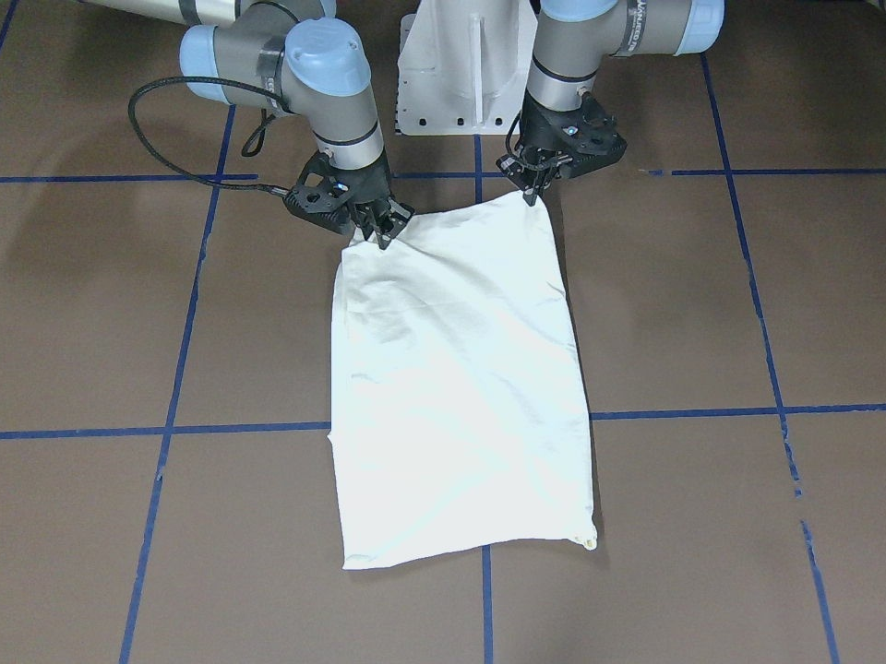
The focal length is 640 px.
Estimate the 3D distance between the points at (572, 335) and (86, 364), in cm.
64.7
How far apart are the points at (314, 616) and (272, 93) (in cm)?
57.7
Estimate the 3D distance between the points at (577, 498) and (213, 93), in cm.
60.1
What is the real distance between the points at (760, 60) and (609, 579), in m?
0.92
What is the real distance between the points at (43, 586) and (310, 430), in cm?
33.4
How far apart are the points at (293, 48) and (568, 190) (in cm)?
48.0
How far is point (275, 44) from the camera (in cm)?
65.4
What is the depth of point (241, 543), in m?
0.76
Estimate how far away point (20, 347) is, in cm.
84.6
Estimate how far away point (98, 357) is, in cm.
84.5
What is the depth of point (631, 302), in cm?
91.9
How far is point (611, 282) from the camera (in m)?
0.92
